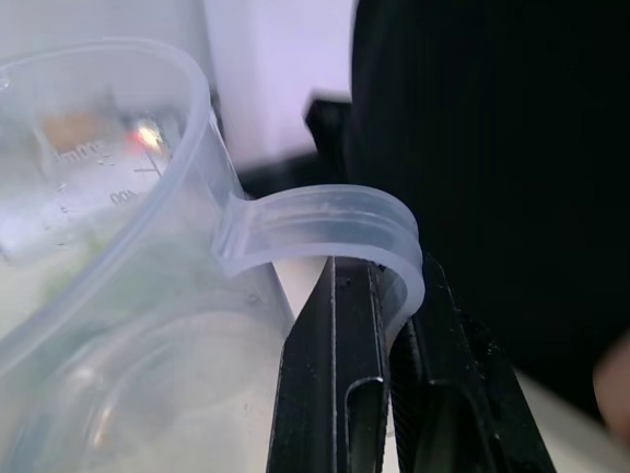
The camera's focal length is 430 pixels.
Prompt: The spot at (394,353) is how far from the camera? In cm, please.
Response: 7.1

Prompt: Determine the distance from the spot at (347,336) to the spot at (273,216). In cm, please.
Response: 2.6

Prompt: Give me the range from the camera to the spot at (488,338). In cm, please.
Response: 6.7

